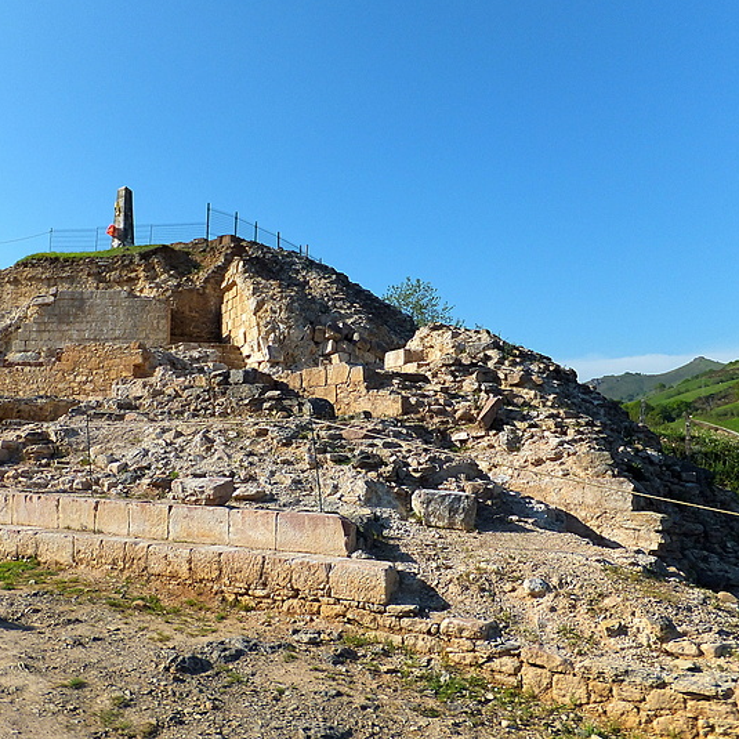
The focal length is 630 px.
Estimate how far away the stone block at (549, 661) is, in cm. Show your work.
Edge pixels: (520, 651), (572, 669)
Physical size ≈ 38.9 cm
Size in the image = sqrt((572 - 520)^2 + (669 - 651)^2) = 55 px
Distance = focal length * physical size / size in the image = 630 * 38.9 / 55 = 445.6 cm
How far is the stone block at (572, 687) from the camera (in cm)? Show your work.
Edge pixels: (551, 691), (588, 691)
Physical size ≈ 25.4 cm
Size in the image = 588 - 551 = 37 px
Distance = focal length * physical size / size in the image = 630 * 25.4 / 37 = 432.5 cm
